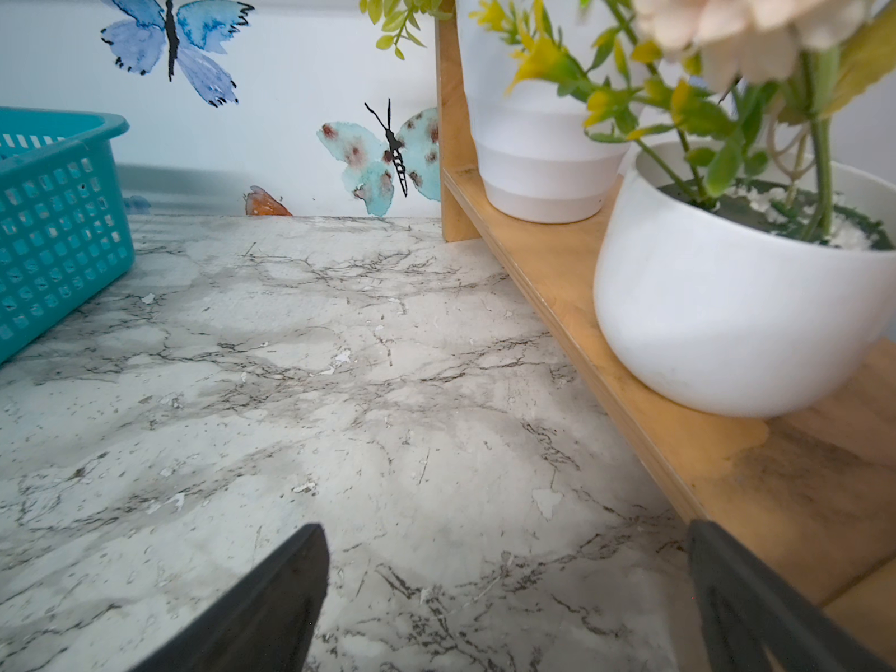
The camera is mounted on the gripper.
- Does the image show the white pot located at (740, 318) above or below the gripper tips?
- Above
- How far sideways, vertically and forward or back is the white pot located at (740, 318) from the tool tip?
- Right 7.5 cm, then up 3.9 cm, then forward 4.6 cm
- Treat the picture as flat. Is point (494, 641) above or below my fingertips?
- Below
